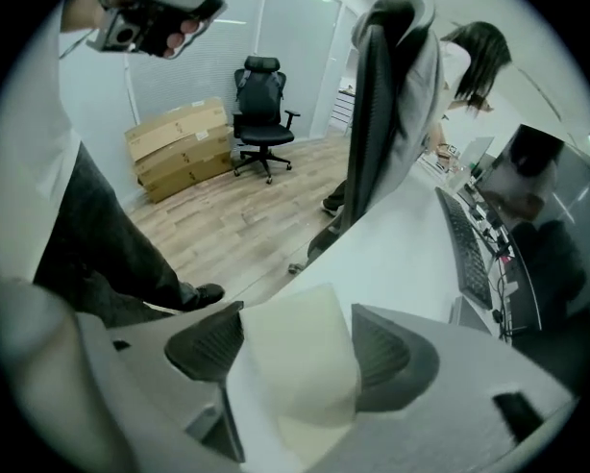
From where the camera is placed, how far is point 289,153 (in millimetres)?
1944

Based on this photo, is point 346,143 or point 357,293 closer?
point 357,293

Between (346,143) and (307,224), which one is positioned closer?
(307,224)

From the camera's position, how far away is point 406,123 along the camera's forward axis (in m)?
0.16

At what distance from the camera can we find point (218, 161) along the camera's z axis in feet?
4.20

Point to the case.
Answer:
(300,366)

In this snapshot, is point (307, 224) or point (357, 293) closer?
point (357, 293)

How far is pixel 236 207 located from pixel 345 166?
1704 mm

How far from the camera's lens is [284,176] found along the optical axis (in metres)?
1.58

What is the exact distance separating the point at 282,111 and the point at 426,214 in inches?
86.91

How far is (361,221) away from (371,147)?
0.382ft

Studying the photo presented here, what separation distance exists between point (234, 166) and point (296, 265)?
1.25 m

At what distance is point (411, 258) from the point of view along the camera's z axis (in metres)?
0.20

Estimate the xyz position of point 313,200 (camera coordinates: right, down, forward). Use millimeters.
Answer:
(188, -362, 1421)

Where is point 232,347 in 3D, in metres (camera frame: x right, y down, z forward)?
(-0.046, 0.081, 0.085)

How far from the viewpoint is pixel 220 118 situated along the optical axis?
1021 millimetres

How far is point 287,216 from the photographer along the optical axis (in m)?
1.25

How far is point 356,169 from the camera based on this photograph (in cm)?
18.0
